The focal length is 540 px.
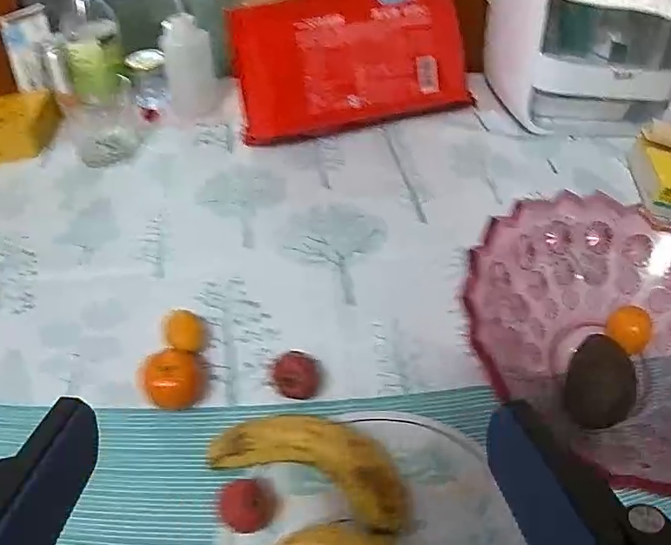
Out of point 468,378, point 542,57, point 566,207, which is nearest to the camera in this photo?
point 468,378

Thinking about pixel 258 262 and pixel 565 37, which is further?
pixel 565 37

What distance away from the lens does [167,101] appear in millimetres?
647

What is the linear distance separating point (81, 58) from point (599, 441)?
675mm

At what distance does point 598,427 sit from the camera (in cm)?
33.4

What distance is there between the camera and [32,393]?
367 mm

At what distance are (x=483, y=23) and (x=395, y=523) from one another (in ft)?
2.192

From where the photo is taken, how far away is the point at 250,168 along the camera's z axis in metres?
0.568

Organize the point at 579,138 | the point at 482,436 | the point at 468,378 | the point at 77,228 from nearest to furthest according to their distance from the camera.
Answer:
the point at 482,436
the point at 468,378
the point at 77,228
the point at 579,138

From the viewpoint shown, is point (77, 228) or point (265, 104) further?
point (265, 104)

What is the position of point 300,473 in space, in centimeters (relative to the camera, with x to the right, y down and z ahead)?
(-2.2, 13.4, 34.1)

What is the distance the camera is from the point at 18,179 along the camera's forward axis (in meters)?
0.555

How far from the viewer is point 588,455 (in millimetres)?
302

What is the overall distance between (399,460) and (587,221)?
26.8 cm

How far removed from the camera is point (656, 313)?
417 millimetres

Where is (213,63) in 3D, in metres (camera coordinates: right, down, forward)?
(-0.148, -0.260, 0.619)

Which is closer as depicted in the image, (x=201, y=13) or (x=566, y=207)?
(x=566, y=207)

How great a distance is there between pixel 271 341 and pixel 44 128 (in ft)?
1.452

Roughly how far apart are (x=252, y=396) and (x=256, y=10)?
1.258 ft

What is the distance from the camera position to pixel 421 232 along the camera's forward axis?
1.651 ft

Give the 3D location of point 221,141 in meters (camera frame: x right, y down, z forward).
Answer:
(-0.132, -0.153, 0.602)

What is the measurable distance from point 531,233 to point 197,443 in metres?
0.311

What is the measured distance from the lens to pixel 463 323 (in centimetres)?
43.2
